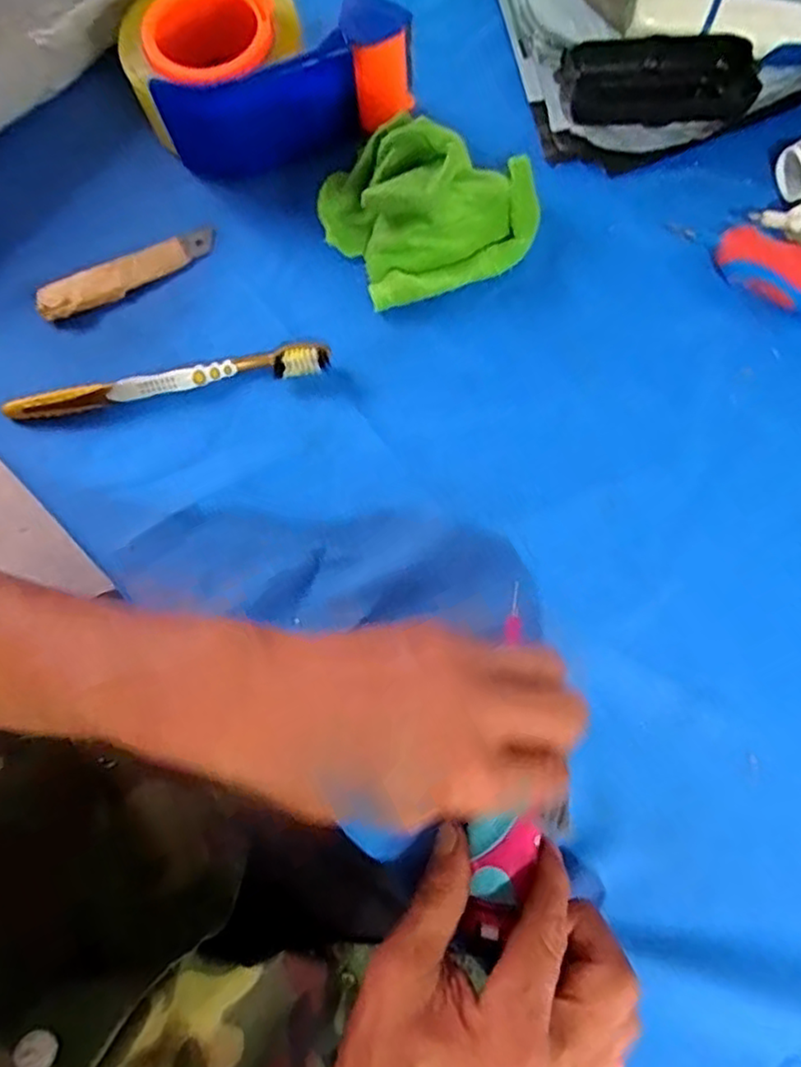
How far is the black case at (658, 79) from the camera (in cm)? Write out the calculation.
Edge pixels: (558, 86), (757, 74)
Physical span ≈ 12.4 cm
Span in the image = √((757 − 558)² + (86 − 74)²) = 199 px
Focal length ≈ 660 px
Distance from the camera = focal length × physical span / span in the image = 660 × 12.4 / 199 = 41.1 cm
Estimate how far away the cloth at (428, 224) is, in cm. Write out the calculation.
Edge pixels: (317, 213), (541, 213)
Physical span ≈ 13.0 cm
Span in the image = 541 − 317 = 224 px
Distance from the camera = focal length × physical span / span in the image = 660 × 13.0 / 224 = 38.3 cm
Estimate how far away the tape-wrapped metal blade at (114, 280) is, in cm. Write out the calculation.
Edge pixels: (36, 308), (212, 246)
Physical span ≈ 11.3 cm
Span in the image = √((212 − 36)² + (308 − 246)²) = 187 px
Distance from the camera = focal length × physical span / span in the image = 660 × 11.3 / 187 = 39.9 cm
